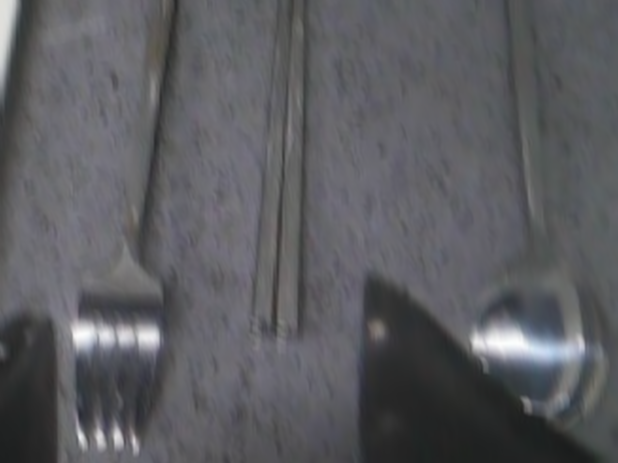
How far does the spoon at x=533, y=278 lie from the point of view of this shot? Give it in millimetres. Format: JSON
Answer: {"answer_mm": 294}
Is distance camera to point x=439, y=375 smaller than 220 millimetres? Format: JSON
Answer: {"answer": true}
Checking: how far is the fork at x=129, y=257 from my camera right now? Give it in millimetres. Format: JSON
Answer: {"answer_mm": 286}
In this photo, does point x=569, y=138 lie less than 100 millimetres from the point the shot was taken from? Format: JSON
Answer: {"answer": false}
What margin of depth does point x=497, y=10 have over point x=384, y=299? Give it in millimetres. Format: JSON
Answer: {"answer_mm": 51}
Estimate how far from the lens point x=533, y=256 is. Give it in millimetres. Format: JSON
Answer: {"answer_mm": 297}
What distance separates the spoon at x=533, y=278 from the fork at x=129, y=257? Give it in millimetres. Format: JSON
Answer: {"answer_mm": 122}
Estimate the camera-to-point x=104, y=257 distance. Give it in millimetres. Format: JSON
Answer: {"answer_mm": 286}
